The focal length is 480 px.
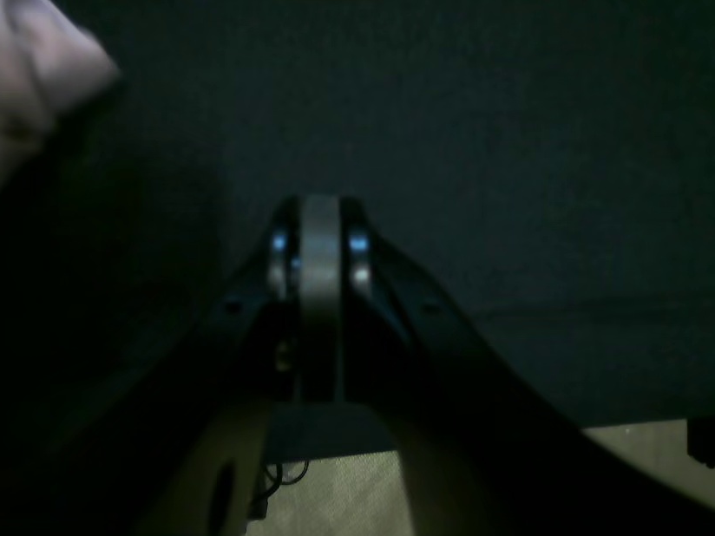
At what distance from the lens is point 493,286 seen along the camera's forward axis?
206mm

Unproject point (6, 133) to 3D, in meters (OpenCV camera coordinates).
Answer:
(-0.126, -0.048, 0.162)

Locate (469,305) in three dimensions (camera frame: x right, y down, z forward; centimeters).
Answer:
(4.7, 1.6, 20.6)

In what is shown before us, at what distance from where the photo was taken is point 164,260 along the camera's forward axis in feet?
0.615

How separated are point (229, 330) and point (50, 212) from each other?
150mm

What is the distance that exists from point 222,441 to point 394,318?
1.31 inches

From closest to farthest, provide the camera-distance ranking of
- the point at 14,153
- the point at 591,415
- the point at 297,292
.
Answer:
the point at 297,292 → the point at 14,153 → the point at 591,415

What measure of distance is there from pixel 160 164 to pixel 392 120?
0.094m

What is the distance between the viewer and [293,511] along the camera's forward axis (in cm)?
100.4

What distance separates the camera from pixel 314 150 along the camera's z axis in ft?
0.627

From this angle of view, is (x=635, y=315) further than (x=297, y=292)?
Yes

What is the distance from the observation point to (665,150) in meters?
0.211

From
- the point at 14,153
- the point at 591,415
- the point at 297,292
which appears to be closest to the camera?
the point at 297,292

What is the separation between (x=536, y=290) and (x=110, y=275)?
0.178 m

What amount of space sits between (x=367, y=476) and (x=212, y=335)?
1032 mm

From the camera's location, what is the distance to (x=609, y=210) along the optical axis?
21.0 cm

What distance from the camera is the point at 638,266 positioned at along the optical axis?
21.4 cm

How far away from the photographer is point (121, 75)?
178 millimetres

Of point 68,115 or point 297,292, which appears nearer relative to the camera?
point 297,292

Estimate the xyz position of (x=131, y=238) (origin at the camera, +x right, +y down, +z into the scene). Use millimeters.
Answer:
(-91, -12, 185)

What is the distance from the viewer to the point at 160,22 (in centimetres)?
17.8

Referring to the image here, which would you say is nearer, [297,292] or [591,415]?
[297,292]

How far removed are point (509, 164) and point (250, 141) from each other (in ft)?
0.351
